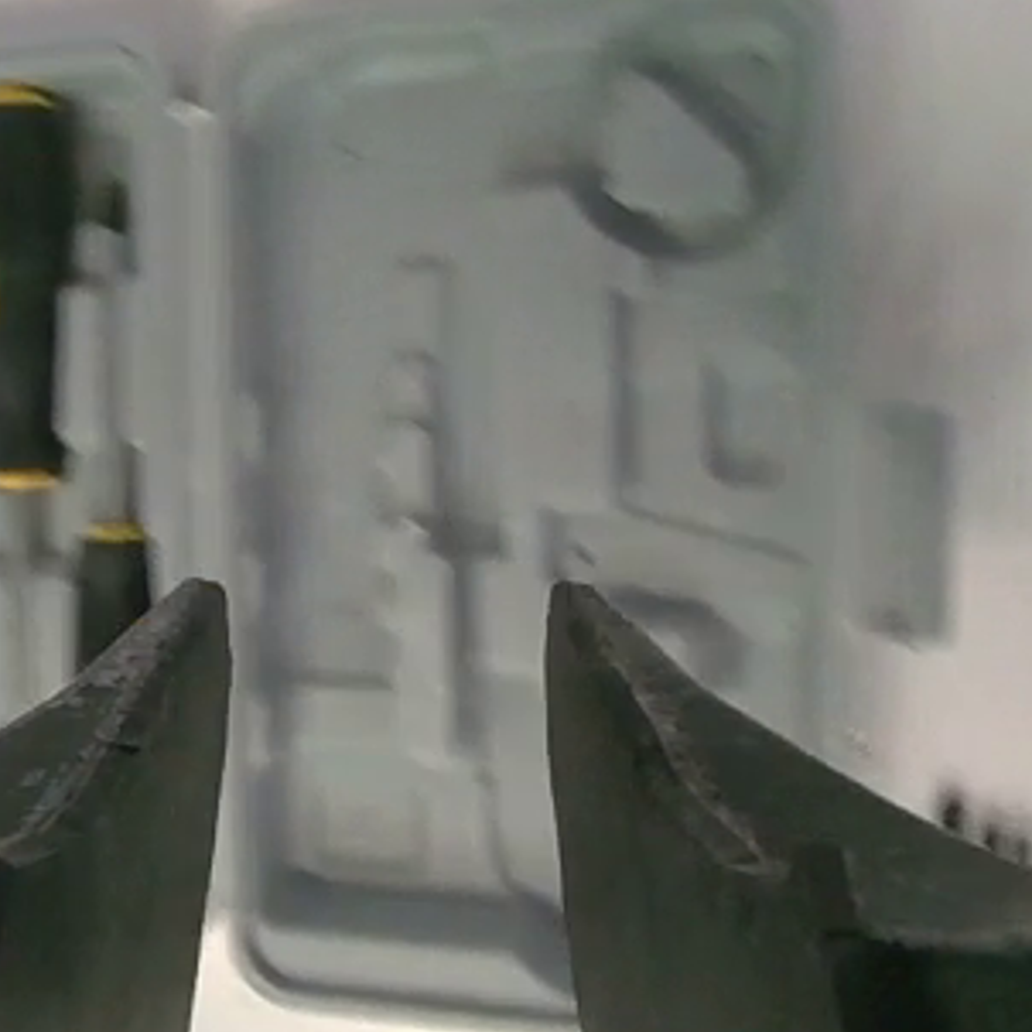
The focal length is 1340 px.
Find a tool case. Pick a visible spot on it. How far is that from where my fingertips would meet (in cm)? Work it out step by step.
Where the fingertips would meet: at (383, 605), depth: about 14.9 cm
Tool case: at (476, 336), depth: about 26.7 cm
Forward = object depth - fingertip depth = 26.7 - 14.9 = 11.8 cm
Right of the fingertips: about 1.7 cm
Down from the fingertips: about -4.0 cm
Distance = sqrt(forward^2 + right^2 + down^2) = sqrt(11.8^2 + 1.7^2 + (-4.0)^2) = 12.6 cm
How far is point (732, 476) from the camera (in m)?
0.256
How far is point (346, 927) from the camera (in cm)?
27.4
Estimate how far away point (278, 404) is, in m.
0.280
